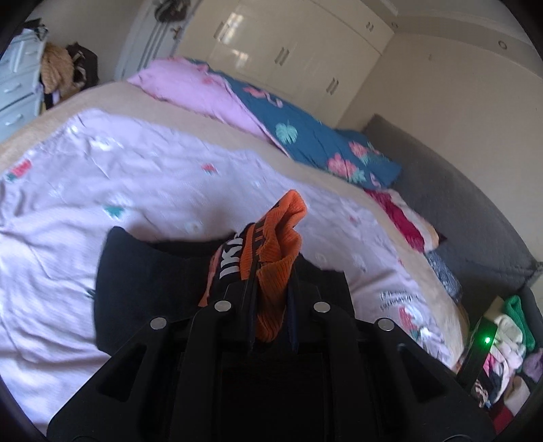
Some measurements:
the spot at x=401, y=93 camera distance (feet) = 6.0
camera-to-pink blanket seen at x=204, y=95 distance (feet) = 3.0
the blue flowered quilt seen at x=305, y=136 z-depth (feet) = 3.3
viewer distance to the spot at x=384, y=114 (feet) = 6.7
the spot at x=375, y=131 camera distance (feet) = 6.1
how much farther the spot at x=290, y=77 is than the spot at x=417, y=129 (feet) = 1.8
